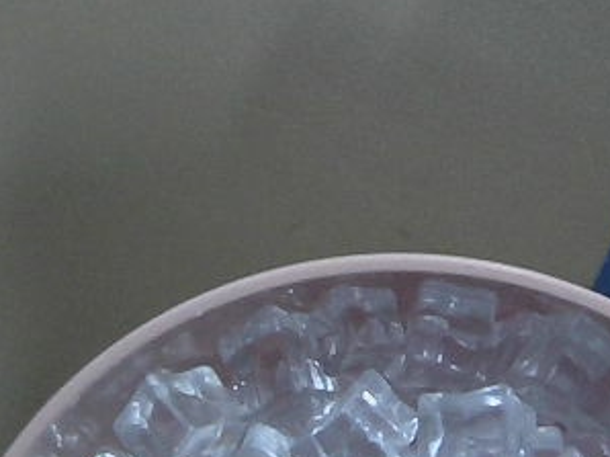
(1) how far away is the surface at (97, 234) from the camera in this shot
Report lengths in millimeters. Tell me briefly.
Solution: 299 mm.
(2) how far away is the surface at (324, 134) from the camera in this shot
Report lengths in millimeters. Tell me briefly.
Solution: 289 mm.
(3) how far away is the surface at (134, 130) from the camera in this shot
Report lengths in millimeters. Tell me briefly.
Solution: 294 mm.
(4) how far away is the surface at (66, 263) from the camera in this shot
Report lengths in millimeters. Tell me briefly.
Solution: 301 mm.
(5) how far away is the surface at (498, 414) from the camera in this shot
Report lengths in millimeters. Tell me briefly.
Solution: 238 mm.
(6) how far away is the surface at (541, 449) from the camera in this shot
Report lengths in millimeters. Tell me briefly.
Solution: 238 mm.
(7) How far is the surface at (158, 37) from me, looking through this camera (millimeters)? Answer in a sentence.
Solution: That's 290 mm.
